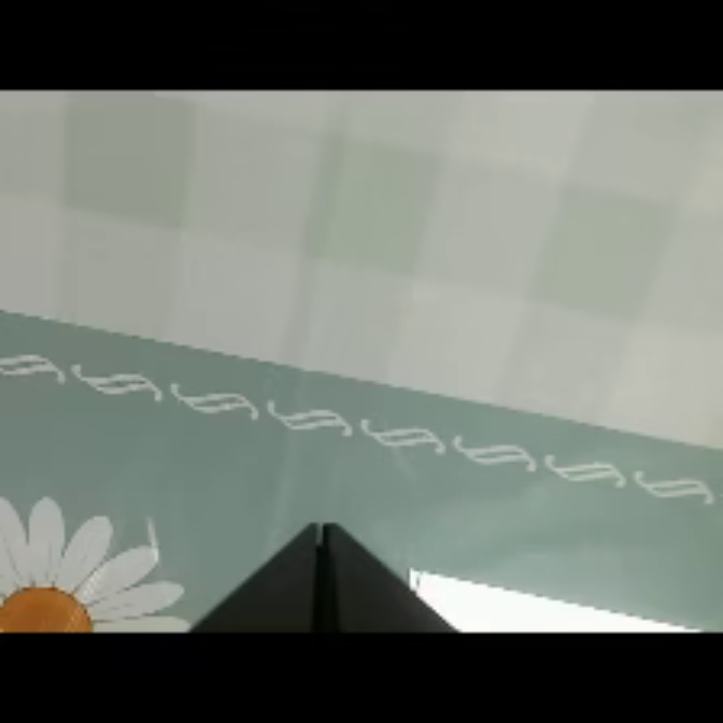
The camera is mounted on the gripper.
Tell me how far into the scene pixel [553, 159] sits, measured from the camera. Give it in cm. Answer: approx. 25.2 cm
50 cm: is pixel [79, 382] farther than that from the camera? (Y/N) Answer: N
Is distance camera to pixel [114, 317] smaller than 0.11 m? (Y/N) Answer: N
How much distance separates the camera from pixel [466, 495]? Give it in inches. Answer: approx. 12.1 in
